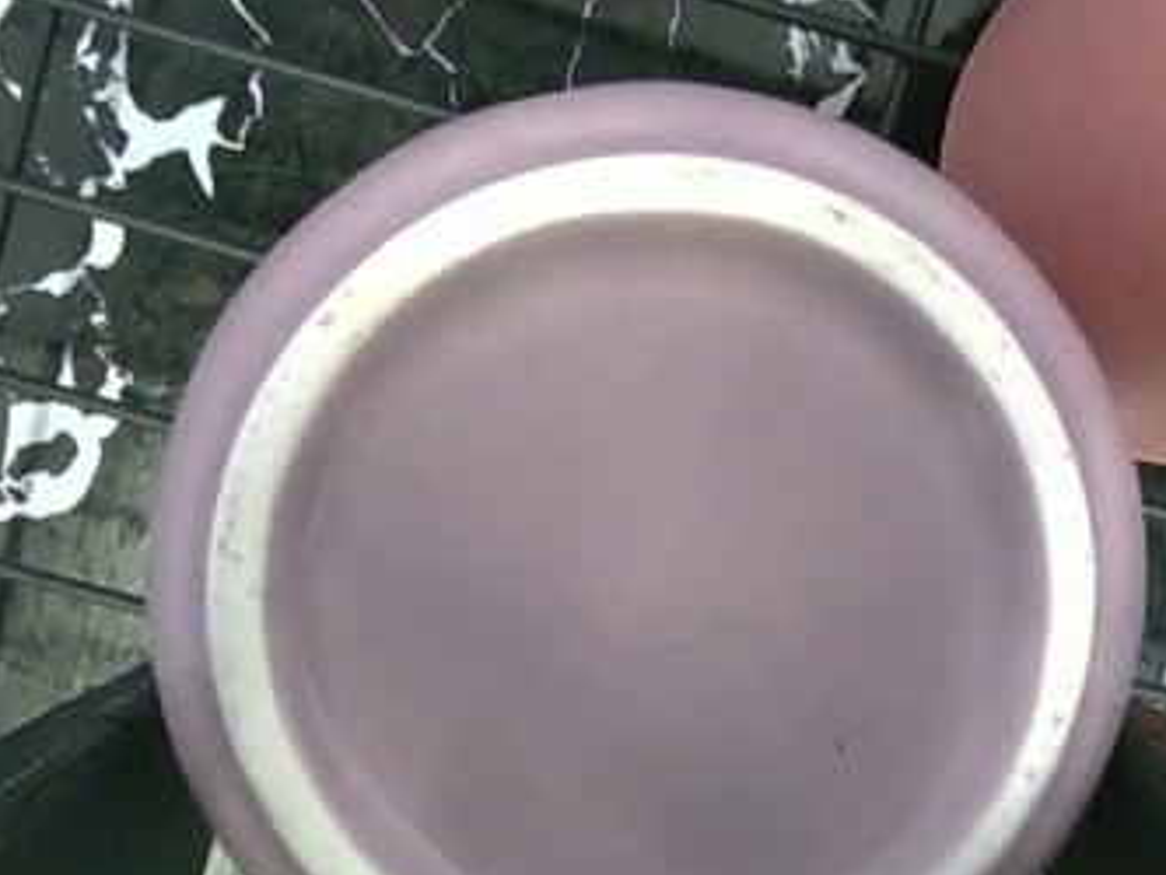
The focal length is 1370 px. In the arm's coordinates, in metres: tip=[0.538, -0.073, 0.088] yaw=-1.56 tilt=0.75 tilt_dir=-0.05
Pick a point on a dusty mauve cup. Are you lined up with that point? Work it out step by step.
Dusty mauve cup: pixel (646, 572)
Where the gripper would land if lowered straight down: (624, 683)
Offset right in the image ~ 0.000 m
Offset up in the image ~ 0.018 m
Image right, in the arm's axes = (cos(yaw), sin(yaw)) = (cos(-1.56), sin(-1.56)) = (0.011, -1.000)
Image up, in the arm's axes = (-sin(yaw), cos(yaw)) = (1.000, 0.011)
Move = offset right * image right + offset up * image up = 0.000 * (0.011, -1.000) + 0.018 * (1.000, 0.011) = (0.018, 0.000) m
Goal = tip + move = (0.538, -0.073) + (0.018, 0.000) = (0.556, -0.073) m
Distance to move = sqrt(0.018**2 + 0.000**2) = 0.018 m
Lined up (within 0.02 m)? 0.018 < 0.02, so yes
